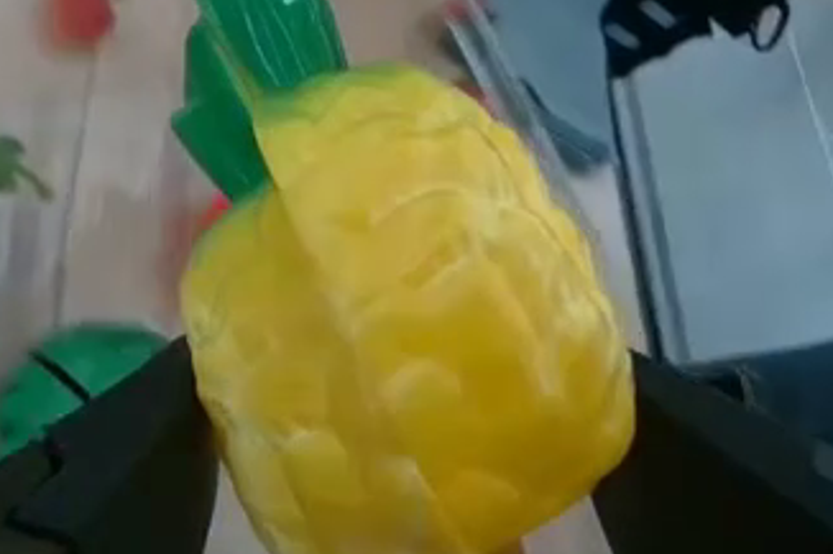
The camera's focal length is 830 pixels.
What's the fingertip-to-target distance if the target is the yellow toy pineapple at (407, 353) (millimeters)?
37 mm.
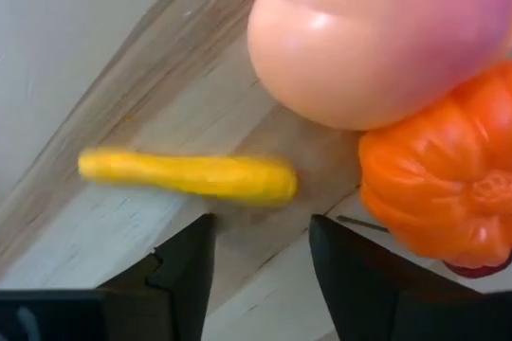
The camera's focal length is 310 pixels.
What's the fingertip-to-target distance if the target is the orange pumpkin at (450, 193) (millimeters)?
59 mm.
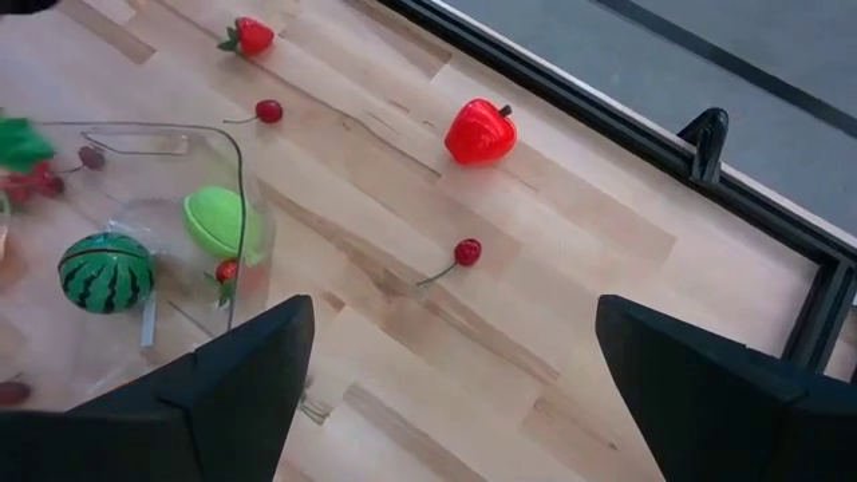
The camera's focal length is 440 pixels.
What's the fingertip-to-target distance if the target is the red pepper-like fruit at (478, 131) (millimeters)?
284 mm.
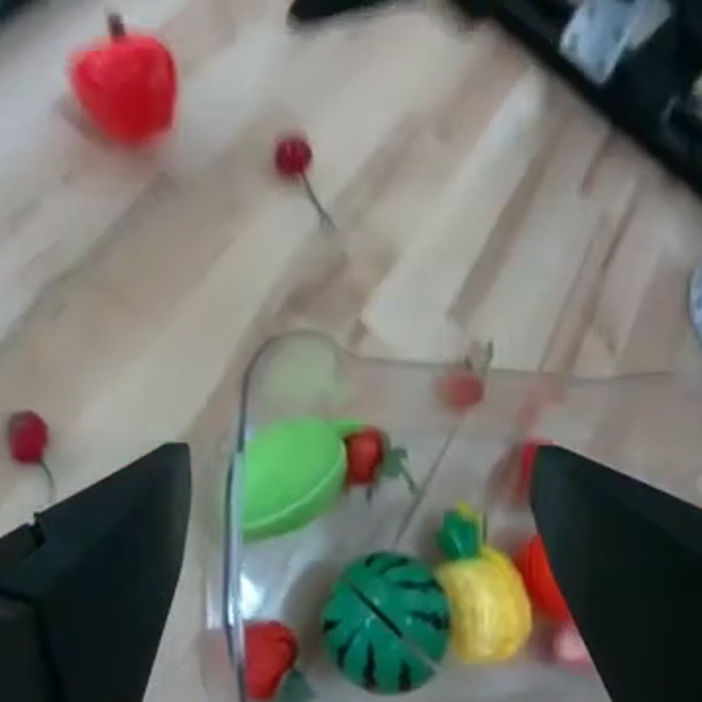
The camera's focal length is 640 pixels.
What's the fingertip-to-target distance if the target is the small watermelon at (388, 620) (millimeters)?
193 mm.
